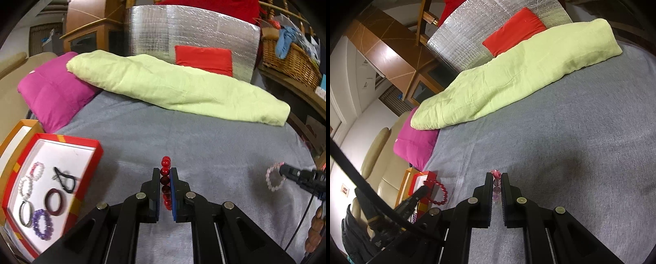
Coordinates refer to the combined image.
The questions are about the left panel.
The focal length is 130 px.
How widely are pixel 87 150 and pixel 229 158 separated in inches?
11.48

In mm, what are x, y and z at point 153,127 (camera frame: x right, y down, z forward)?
(-22, -27, 298)

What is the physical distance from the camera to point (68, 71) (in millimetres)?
307

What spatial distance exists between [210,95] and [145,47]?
2.379 ft

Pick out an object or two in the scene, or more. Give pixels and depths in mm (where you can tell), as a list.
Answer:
- red box (89,168): 175 mm
- grey bedspread (203,142): 266 mm
- orange box (24,126)
- magenta cushion (55,91)
- black hair tie (65,179)
- folded light-green blanket (173,85): 328 mm

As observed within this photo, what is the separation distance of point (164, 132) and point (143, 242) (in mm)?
227

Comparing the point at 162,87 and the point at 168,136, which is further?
the point at 162,87

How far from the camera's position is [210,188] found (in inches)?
7.20

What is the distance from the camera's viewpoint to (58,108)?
0.916 ft

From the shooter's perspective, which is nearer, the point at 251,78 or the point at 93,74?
the point at 93,74

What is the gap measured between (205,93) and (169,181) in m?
0.311

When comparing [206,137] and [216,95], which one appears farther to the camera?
[216,95]

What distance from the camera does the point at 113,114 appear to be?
0.332m

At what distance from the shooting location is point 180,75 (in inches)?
13.67

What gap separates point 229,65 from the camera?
0.655 metres

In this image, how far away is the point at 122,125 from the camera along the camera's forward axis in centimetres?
30.0

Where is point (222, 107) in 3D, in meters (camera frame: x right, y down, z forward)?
(0.188, -0.100, 0.352)

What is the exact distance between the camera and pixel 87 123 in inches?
11.83
